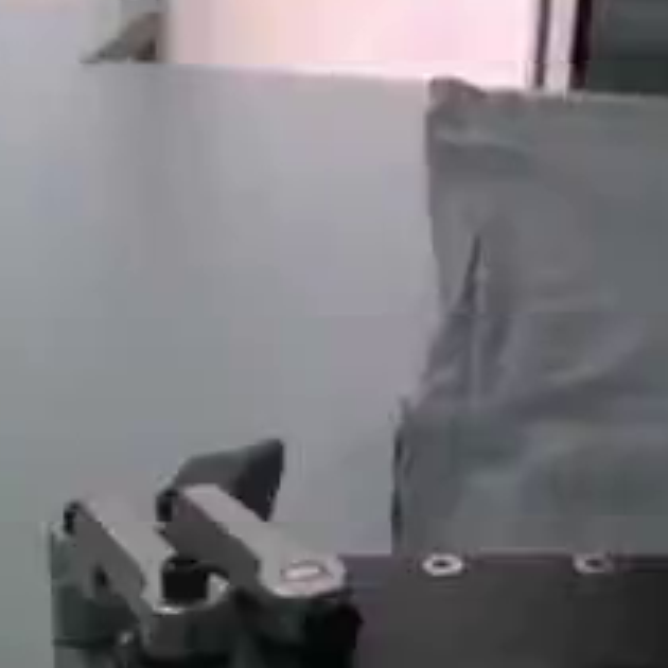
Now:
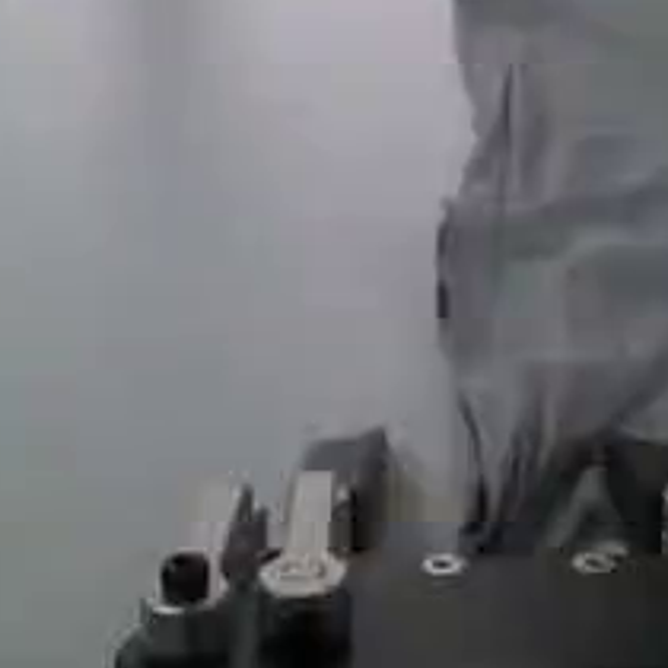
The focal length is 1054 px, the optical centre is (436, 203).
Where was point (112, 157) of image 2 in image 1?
[77, 327]
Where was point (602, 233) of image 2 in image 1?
[562, 431]
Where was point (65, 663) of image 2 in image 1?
out of view
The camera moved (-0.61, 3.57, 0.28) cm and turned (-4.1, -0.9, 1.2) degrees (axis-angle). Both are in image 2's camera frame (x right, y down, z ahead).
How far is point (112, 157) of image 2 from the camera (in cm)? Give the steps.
Match in image 1: (77, 327)
Lens distortion: small
Corrected for the turn = (77, 327) rotated by (4.1, 0.9, -1.2) degrees = (99, 258)
Parallax in y = 258 − 157 = 101 px
Pixels from centre = 258 − 203 = 55 px
Depth = (focal length × move down − pixels from centre × move ahead) ÷ parallax = (1054 × 3.57 − 55 × 0.28) ÷ 101 = (3762.78 − 15.4) ÷ 101 = 3747.38 ÷ 101 = 37.1 cm
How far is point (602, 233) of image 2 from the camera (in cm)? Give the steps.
Match in image 1: (562, 431)
Lens distortion: small
Corrected for the turn = (562, 431) rotated by (4.1, 0.9, -1.2) degrees = (581, 351)
Parallax in y = 351 − 233 = 118 px
Pixels from centre = 351 − 203 = 148 px
Depth = (focal length × move down − pixels from centre × move ahead) ÷ parallax = (1054 × 3.57 − 148 × 0.28) ÷ 118 = (3762.78 − 41.44) ÷ 118 = 3721.34 ÷ 118 = 31.5 cm
